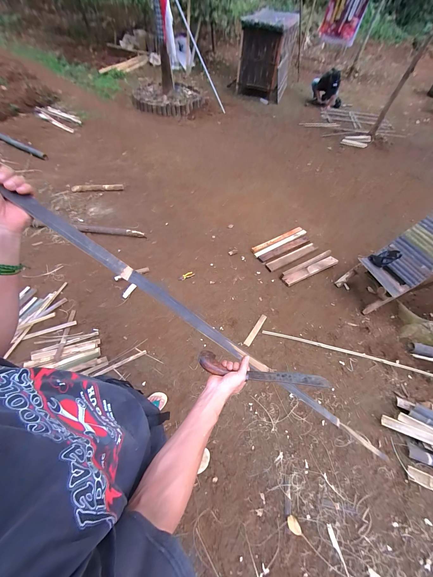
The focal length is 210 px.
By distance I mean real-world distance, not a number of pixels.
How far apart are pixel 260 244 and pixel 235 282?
2.077 ft

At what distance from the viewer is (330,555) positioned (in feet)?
3.302

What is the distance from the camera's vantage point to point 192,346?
1.603 meters

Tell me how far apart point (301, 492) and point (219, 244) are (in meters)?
1.959

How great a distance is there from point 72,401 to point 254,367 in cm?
42.2

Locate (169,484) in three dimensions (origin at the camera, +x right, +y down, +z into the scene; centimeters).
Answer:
(-7.9, 32.7, 35.8)

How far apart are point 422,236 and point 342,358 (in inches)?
47.60

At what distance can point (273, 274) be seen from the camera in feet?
6.903

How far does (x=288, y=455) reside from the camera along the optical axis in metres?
1.236

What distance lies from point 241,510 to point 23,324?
1712 mm

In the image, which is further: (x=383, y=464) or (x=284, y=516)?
(x=383, y=464)

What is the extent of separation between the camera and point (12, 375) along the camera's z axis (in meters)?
0.271

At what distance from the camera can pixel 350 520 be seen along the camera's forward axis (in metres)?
1.088

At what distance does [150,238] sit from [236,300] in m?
1.186

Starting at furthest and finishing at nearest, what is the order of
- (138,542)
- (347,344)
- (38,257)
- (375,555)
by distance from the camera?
1. (38,257)
2. (347,344)
3. (375,555)
4. (138,542)

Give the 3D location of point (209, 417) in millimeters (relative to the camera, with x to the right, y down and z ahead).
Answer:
(-16, 279, 465)

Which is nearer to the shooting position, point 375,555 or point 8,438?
point 8,438

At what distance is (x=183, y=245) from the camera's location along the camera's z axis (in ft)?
7.279

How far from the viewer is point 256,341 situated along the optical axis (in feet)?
5.473

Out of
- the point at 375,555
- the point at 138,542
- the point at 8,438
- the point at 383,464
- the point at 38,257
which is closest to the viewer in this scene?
the point at 8,438

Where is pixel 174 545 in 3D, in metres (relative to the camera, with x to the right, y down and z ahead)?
(-0.051, 0.314, 0.263)

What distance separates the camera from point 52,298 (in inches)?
65.42
